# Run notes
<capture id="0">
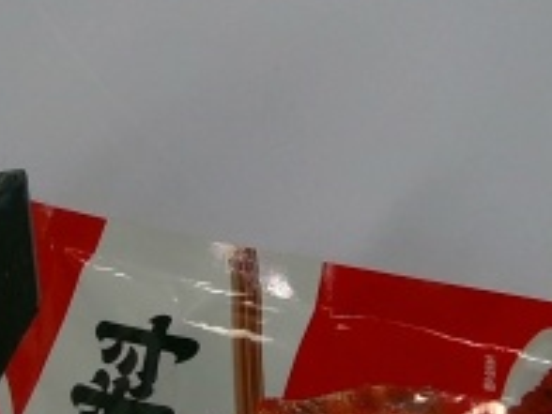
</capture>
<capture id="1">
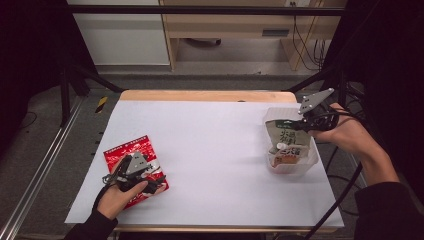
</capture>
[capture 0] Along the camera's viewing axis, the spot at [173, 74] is 186 millimeters out.
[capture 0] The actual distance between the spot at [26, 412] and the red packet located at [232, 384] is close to 48 millimeters.
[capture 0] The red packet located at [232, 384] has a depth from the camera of 125 millimeters.
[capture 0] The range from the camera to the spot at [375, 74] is 177 millimeters.
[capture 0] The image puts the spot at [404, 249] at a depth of 149 millimeters.
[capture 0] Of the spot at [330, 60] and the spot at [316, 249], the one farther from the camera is the spot at [330, 60].
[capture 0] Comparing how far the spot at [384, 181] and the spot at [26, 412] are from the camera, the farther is the spot at [384, 181].
